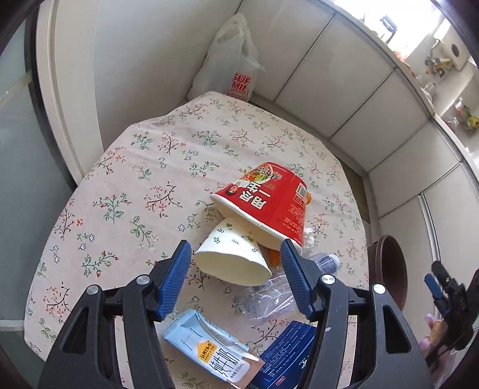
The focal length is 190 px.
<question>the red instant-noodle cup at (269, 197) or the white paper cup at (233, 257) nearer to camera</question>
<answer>white paper cup</answer>
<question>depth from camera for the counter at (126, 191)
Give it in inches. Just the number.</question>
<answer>9.1</answer>
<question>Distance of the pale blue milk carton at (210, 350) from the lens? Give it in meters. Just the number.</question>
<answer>0.154</answer>
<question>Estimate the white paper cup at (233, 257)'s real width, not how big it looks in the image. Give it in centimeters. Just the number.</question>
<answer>8.3</answer>
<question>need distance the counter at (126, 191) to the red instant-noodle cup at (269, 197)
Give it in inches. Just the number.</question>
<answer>7.9</answer>
